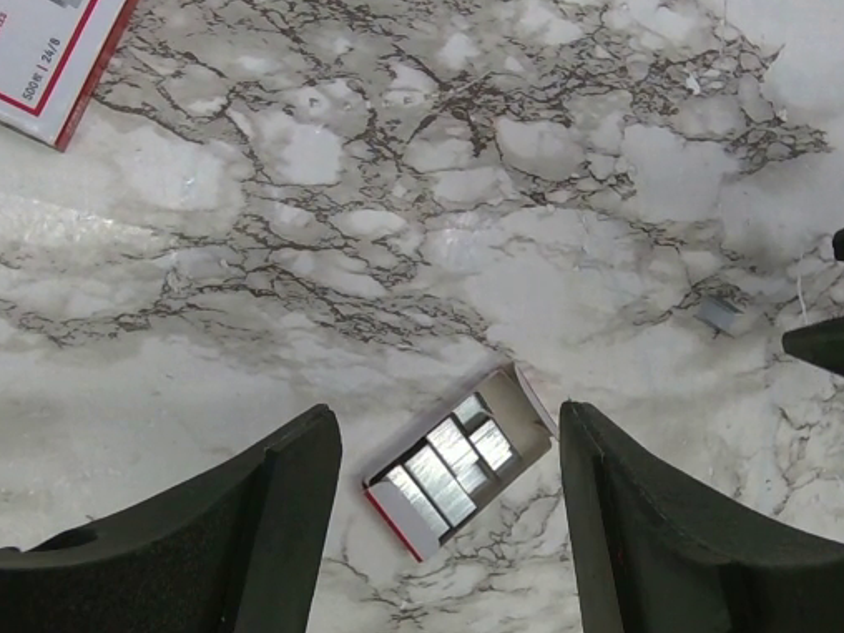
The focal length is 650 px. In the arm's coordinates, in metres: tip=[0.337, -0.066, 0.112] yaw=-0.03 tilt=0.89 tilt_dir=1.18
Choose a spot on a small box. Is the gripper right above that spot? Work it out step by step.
Small box: pixel (457, 459)
Going straight down, the gripper lands at: (351, 371)
Offset right in the picture ≈ 0.039 m
Offset up in the picture ≈ -0.035 m
Picture right, in the arm's axes = (cos(yaw), sin(yaw)) = (cos(-0.03), sin(-0.03)) = (1.000, -0.030)
Picture up, in the arm's axes = (-sin(yaw), cos(yaw)) = (0.030, 1.000)
Move = offset right * picture right + offset up * picture up = 0.039 * (1.000, -0.030) + (-0.035) * (0.030, 1.000) = (0.038, -0.036) m
Target = tip + move = (0.337, -0.066) + (0.038, -0.036) = (0.375, -0.102) m
Distance to move = sqrt(0.038^2 + (-0.036)^2) = 0.052 m
Lined up (within 0.02 m)? 0.052 >= 0.02, so no
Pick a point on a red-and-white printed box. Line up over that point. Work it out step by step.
Red-and-white printed box: pixel (39, 2)
Going straight down, the gripper lands at: (351, 371)
Offset right in the picture ≈ -0.090 m
Offset up in the picture ≈ 0.111 m
Picture right, in the arm's axes = (cos(yaw), sin(yaw)) = (cos(-0.03), sin(-0.03)) = (1.000, -0.030)
Picture up, in the arm's axes = (-sin(yaw), cos(yaw)) = (0.030, 1.000)
Move = offset right * picture right + offset up * picture up = -0.090 * (1.000, -0.030) + 0.111 * (0.030, 1.000) = (-0.087, 0.114) m
Target = tip + move = (0.337, -0.066) + (-0.087, 0.114) = (0.250, 0.048) m
Distance to move = sqrt((-0.087)^2 + 0.114^2) = 0.143 m
Lined up before the move (within 0.02 m)? 0.143 >= 0.02, so no
